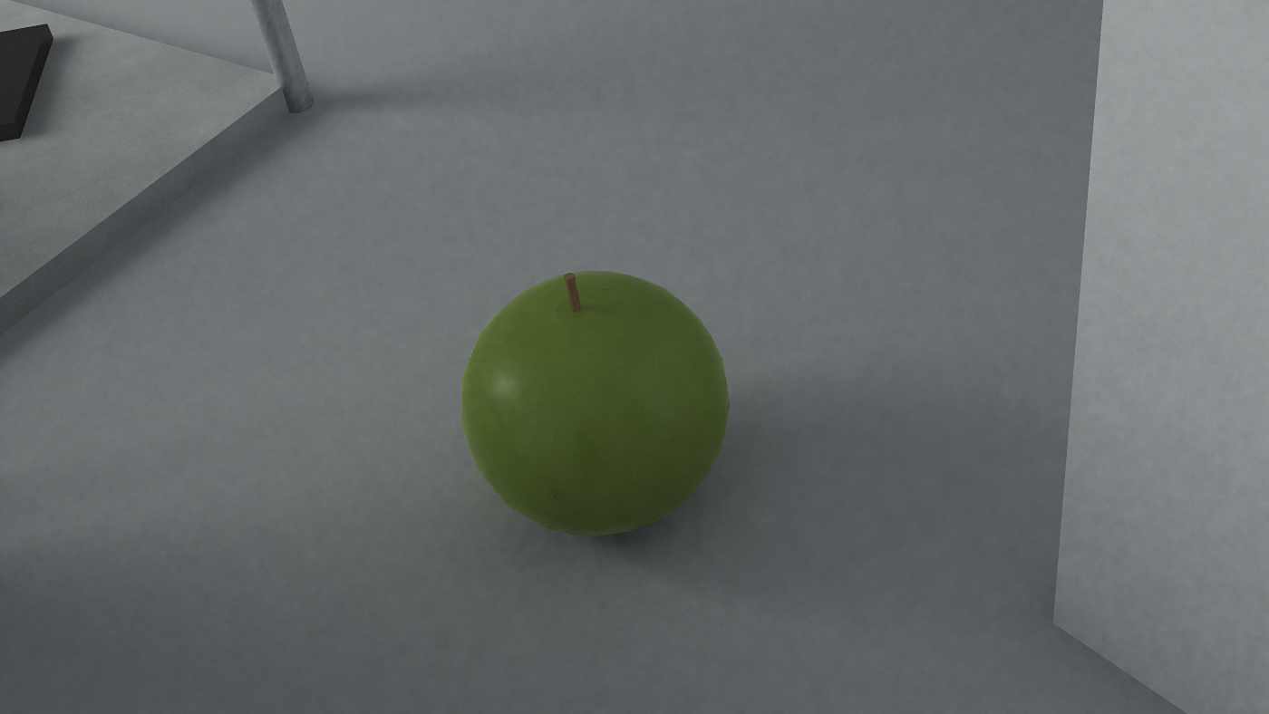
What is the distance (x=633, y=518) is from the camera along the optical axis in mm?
372

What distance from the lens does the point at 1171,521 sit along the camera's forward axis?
30.6 cm

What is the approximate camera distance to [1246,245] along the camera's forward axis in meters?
0.254

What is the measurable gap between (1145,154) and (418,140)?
1.087 feet

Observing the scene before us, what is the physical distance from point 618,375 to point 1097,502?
10.9 centimetres

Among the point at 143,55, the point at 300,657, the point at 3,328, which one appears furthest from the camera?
the point at 143,55

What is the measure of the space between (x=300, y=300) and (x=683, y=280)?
12.2cm

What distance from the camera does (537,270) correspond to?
0.482m

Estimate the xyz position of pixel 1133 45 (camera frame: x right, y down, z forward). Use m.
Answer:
(0.081, -0.051, 0.251)

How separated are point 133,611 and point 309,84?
0.827 feet

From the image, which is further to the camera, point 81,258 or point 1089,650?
point 81,258

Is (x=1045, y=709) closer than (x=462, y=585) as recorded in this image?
Yes

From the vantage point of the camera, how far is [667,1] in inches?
23.50

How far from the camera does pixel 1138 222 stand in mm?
271

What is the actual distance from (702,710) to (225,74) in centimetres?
33.6

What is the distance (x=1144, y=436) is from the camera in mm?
299

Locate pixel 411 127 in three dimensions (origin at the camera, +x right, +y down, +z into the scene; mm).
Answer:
(-80, -82, 554)

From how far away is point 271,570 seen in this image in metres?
0.403

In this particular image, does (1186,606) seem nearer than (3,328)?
Yes

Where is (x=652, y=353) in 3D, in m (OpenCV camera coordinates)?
(0.004, -0.001, 0.361)

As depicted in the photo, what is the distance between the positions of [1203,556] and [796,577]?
105 millimetres

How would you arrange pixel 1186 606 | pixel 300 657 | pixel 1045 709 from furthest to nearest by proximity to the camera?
1. pixel 300 657
2. pixel 1045 709
3. pixel 1186 606

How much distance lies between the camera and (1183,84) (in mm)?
247
